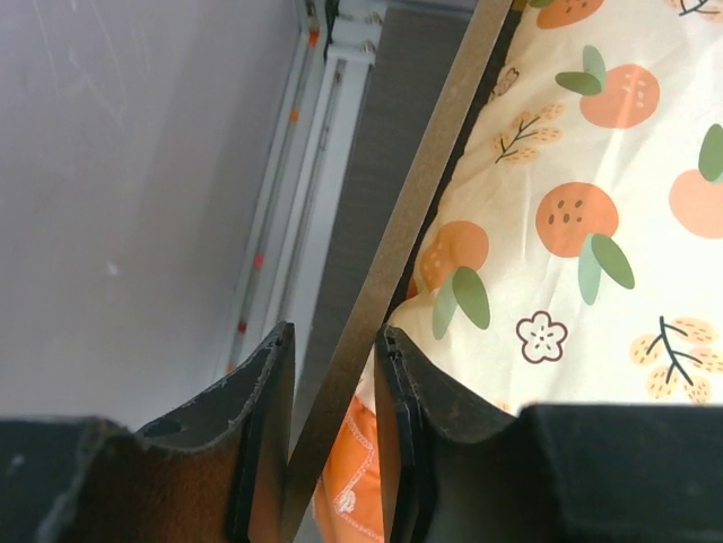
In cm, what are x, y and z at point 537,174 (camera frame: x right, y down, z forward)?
(8.5, -4.7, 24.0)

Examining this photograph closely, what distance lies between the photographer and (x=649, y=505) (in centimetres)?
3.1

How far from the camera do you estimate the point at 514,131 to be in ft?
0.831

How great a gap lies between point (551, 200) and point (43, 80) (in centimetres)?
21.7

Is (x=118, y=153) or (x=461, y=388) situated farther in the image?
(x=118, y=153)

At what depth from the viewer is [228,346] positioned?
0.440 metres

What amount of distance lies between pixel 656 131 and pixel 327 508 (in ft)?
0.812

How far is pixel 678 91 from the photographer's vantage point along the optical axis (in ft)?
0.770

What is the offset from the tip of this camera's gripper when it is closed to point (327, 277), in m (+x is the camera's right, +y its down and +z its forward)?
(-0.022, -0.013, 0.256)

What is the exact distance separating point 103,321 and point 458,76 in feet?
0.661

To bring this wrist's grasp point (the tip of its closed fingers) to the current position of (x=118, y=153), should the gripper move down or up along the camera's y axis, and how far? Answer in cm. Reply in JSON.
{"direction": "up", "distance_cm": 7.3}

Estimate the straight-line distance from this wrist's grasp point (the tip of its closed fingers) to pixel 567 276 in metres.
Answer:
0.131

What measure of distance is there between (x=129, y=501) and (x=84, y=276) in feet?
0.684

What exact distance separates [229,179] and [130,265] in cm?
14.0

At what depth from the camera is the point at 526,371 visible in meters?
0.228

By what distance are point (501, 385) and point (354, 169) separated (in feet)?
0.808

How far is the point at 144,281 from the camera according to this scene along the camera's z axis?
0.889ft

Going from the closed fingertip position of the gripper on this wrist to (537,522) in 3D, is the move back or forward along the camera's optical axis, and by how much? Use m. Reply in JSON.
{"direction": "back", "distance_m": 0.114}

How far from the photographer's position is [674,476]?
3.2 cm

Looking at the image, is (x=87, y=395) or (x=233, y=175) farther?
(x=233, y=175)

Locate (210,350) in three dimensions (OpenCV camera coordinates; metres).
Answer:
(-0.129, 0.067, 0.412)

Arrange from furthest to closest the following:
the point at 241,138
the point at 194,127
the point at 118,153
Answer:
1. the point at 241,138
2. the point at 194,127
3. the point at 118,153

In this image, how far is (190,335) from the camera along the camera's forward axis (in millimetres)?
358

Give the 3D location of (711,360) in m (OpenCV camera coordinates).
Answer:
(0.153, 0.039, 0.215)

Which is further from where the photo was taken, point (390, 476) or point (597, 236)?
point (597, 236)

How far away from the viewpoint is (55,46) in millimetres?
171

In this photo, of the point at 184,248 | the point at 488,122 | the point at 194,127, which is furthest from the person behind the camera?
the point at 184,248
